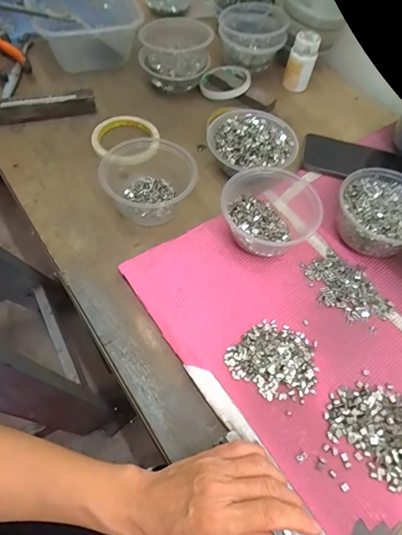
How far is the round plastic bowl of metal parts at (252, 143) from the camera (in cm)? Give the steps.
Endpoints: (206, 142), (298, 143)
Actual size ≈ 13.0 cm
Size in the image = sqrt((298 - 206)^2 + (143 - 142)^2) = 92 px
Focal length ≈ 370 px
Distance = focal length * actual size / size in the image = 370 * 13.0 / 92 = 52.3 cm
